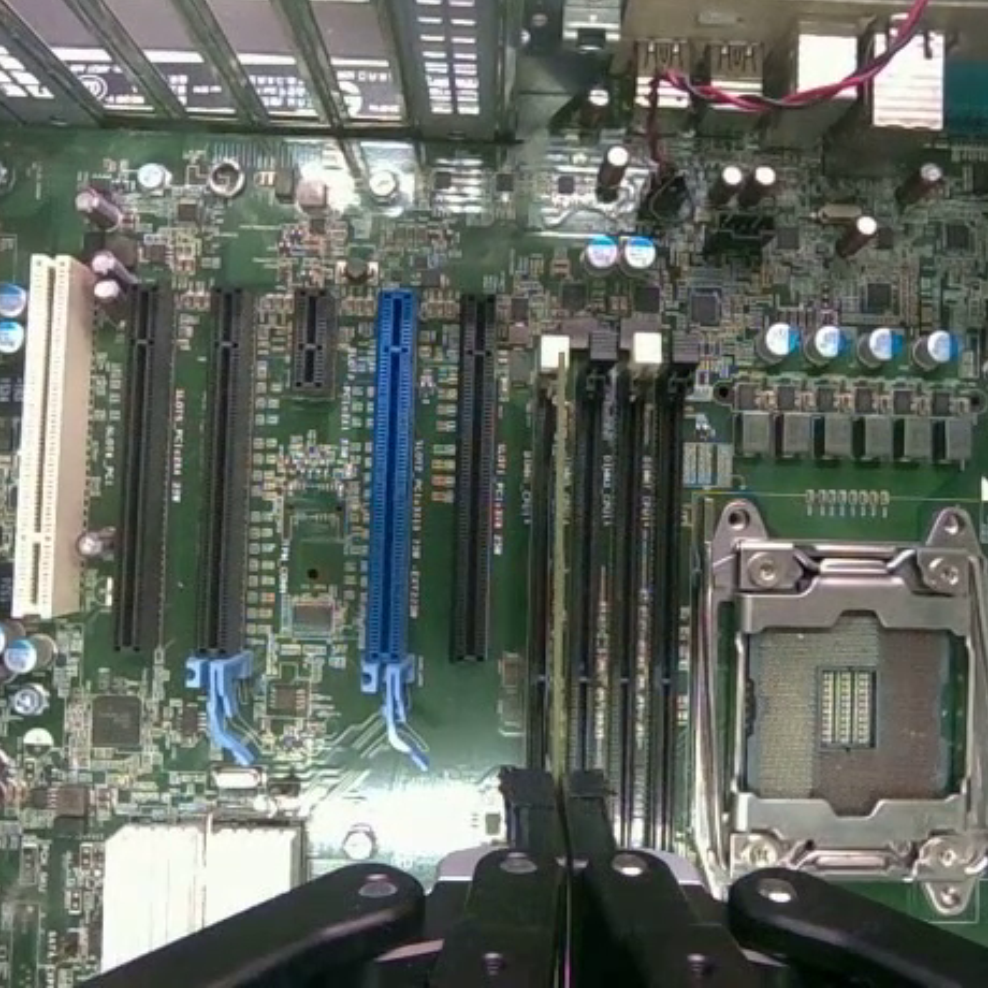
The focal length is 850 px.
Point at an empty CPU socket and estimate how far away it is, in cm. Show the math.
Pixel: (858, 699)
Edges: (850, 873), (863, 542)
Apparent size = sqrt((863 - 850)^2 + (873 - 542)^2) = 331 px
Actual size ≈ 8.2 cm
Depth = focal length * actual size / apparent size = 850 * 8.2 / 331 = 21.1 cm
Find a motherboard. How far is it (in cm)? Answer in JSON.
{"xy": [325, 409], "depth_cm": 21.5}
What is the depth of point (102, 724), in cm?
20.9
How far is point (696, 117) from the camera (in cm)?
21.1
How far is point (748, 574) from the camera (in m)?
0.211
